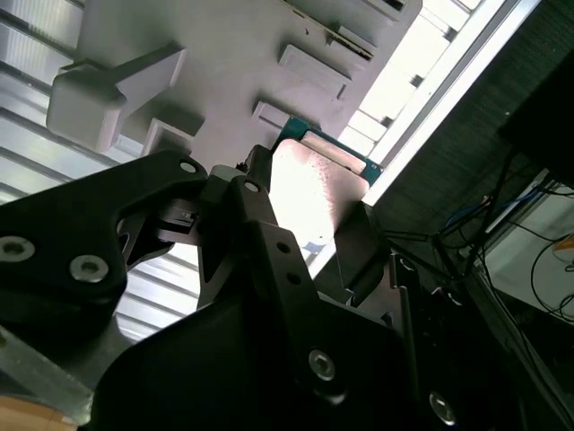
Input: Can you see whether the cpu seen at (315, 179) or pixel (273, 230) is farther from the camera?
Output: The cpu seen at (315, 179)
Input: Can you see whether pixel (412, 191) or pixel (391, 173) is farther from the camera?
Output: Pixel (412, 191)
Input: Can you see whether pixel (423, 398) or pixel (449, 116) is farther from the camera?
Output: Pixel (449, 116)
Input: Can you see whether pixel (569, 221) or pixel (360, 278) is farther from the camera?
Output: Pixel (569, 221)
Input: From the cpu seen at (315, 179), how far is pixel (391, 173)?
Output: 20.6cm
